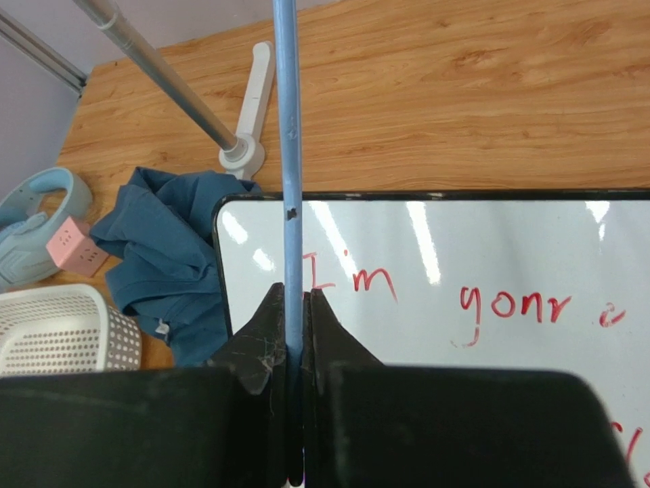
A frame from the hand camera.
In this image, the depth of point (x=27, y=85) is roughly 32.3 inches.
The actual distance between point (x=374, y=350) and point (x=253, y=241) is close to 4.5 inches.
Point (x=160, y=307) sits 18.1 inches from the camera.
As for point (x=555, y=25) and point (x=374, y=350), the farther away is point (x=555, y=25).
